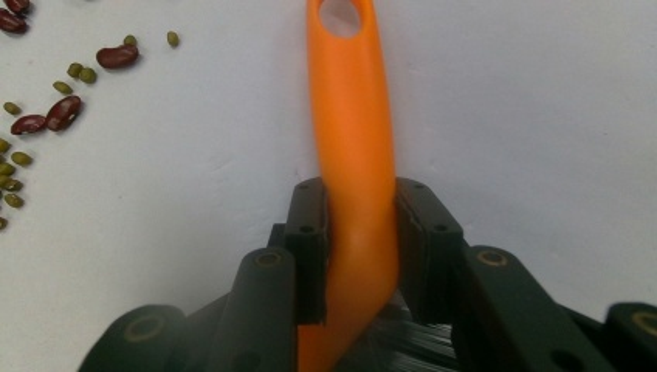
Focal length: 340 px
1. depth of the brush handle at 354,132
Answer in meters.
around 0.085 meters
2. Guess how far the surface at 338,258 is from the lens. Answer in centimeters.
around 8.1 centimeters
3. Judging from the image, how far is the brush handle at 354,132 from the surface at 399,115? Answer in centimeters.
around 3.8 centimeters
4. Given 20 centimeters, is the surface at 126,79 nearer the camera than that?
yep
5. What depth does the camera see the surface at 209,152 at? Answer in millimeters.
around 116 millimeters
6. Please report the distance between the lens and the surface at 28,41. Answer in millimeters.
around 129 millimeters
